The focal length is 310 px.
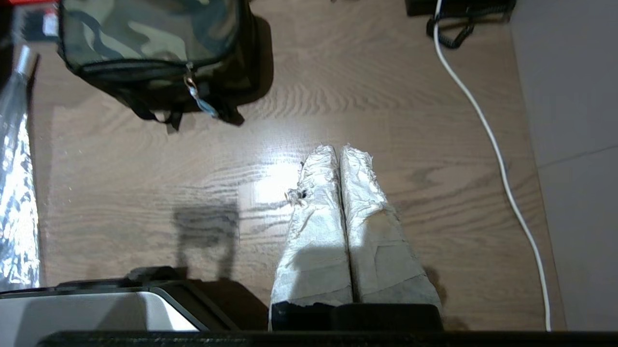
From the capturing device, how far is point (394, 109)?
650mm

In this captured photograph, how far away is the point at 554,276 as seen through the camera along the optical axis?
586 millimetres

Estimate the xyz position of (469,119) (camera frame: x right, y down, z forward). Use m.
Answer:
(0.326, -0.117, 0.634)

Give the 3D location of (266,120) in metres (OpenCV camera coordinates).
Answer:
(-0.094, -0.120, 0.669)

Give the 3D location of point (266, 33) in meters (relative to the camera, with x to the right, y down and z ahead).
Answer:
(-0.097, -0.325, 0.701)

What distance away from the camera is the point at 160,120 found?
2.258 feet

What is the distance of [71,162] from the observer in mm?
691

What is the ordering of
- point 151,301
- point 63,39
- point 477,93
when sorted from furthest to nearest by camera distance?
point 477,93 → point 63,39 → point 151,301

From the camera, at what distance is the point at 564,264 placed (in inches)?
22.31

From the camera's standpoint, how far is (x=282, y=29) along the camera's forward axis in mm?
699

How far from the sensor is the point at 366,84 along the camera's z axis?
0.66 metres

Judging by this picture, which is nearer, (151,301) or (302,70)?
(151,301)

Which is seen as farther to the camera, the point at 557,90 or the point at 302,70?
the point at 302,70

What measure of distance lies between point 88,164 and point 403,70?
71.9cm

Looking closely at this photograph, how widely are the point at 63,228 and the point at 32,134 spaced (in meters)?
0.23

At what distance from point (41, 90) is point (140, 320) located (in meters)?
0.67

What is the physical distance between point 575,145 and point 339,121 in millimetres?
412

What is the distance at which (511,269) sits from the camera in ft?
1.93

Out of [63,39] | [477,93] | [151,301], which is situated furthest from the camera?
[477,93]

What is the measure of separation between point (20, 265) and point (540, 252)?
104.6 cm

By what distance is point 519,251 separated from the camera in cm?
59.1

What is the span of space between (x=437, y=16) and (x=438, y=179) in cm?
33.6

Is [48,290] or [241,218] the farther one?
[241,218]
